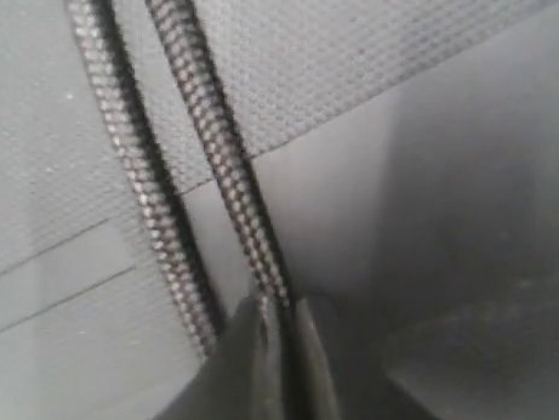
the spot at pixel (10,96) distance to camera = 123 mm
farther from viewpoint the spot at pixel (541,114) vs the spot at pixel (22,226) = The spot at pixel (22,226)
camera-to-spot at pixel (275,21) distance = 103 mm
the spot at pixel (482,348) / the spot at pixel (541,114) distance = 45 mm
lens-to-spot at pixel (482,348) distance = 115 mm
